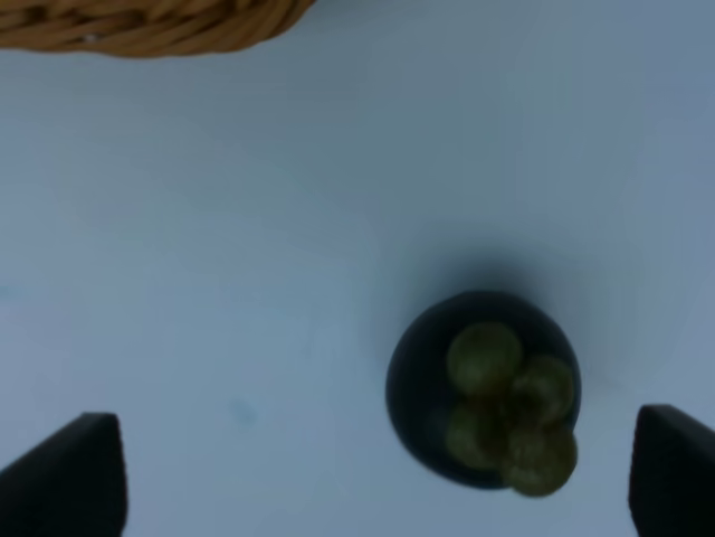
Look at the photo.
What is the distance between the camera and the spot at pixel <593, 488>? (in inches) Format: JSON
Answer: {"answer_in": 10.7}
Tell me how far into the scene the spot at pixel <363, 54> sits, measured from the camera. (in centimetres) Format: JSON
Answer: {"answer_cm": 24.0}
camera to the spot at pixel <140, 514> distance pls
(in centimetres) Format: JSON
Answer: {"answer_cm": 29.4}
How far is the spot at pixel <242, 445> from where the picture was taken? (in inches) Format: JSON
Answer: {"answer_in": 11.1}
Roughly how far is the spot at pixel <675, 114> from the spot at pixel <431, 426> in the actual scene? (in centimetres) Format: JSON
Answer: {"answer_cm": 13.7}
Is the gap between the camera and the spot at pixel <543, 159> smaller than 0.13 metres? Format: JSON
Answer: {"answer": false}
